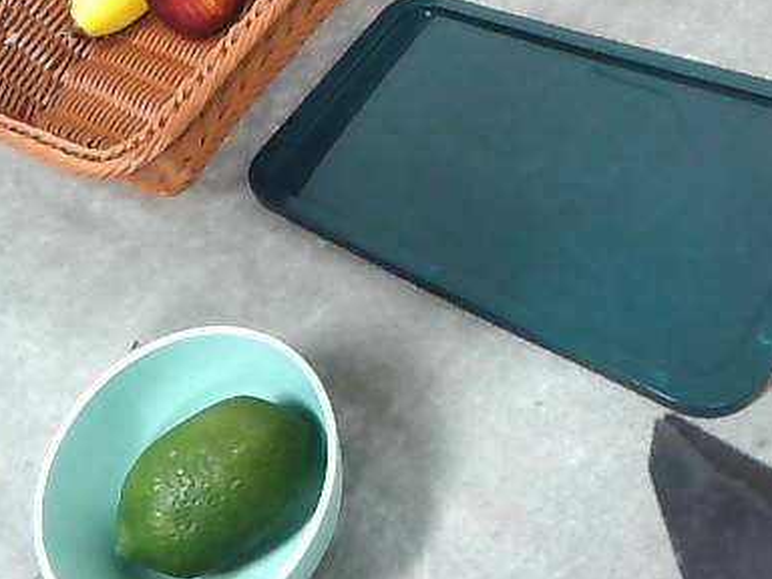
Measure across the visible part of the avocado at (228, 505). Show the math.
Actual span: about 6.4 cm
Edges: (182, 423), (258, 558)
Span in the image = sqrt((258 - 182)^2 + (558 - 423)^2) = 155 px
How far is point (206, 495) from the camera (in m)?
0.336
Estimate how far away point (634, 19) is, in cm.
47.3
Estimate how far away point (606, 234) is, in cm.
39.8
